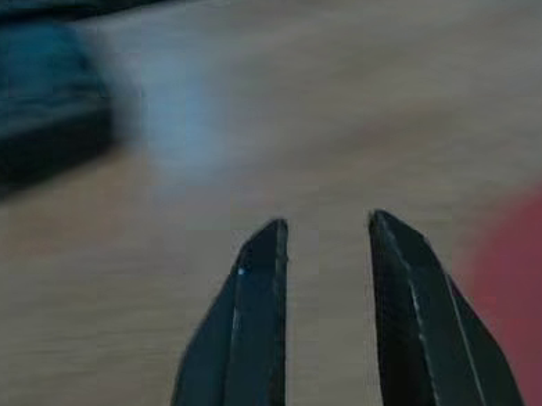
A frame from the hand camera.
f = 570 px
If you measured straight from the spot at pixel column 397, row 173 to the spot at pixel column 35, row 218 with a ruler, what would you get, in m? Reply in plain English.
Answer: Close to 0.178 m.
Can you tell how far the spot at pixel column 390, row 151 is from the camera, in m? Reply in plain English.
Answer: 0.293 m.
Please report the distance between the lens and the spot at pixel column 35, row 218. Answer in m. Reply in plain English.
Answer: Depth: 0.285 m.
What's the camera's distance to the spot at pixel column 397, row 173, in m? Reply in plain English.
Answer: Roughly 0.279 m.
Give the depth of the spot at pixel column 449, row 198 relative to the camera. Answer in m. Reply in plain English.
Answer: Approximately 0.261 m.
Quick one: the spot at pixel column 388, row 275 nearer the lens than the spot at pixel column 336, row 158?
Answer: yes
The spot at pixel column 50, row 194 is how far from the camera, in m? Reply in plain English.
Answer: The camera is 0.297 m from the spot at pixel column 50, row 194.
